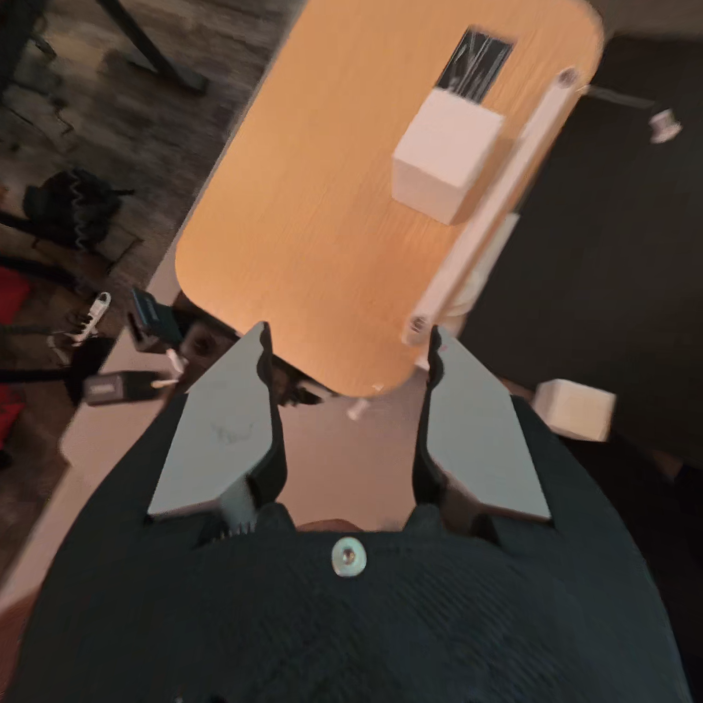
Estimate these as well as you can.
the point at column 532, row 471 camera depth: 68 mm
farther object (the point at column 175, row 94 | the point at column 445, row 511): the point at column 175, row 94
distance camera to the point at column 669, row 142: 337 mm
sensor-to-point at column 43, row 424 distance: 1573 mm
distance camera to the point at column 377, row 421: 402 mm
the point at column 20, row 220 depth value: 1357 mm
